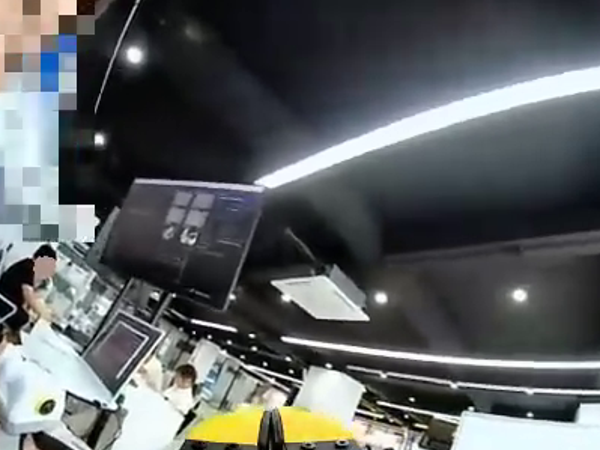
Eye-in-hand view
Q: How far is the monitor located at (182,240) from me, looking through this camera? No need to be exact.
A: Looks like 0.88 metres.
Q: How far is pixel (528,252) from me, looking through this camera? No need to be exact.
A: Looks like 2.22 metres.
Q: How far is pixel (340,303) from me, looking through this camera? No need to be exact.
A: Looks like 3.51 metres.
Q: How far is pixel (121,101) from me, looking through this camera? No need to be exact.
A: Looks like 2.75 metres.
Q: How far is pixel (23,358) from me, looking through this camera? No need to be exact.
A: Looks like 0.20 metres.
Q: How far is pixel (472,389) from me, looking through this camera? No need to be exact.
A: Looks like 4.28 metres.
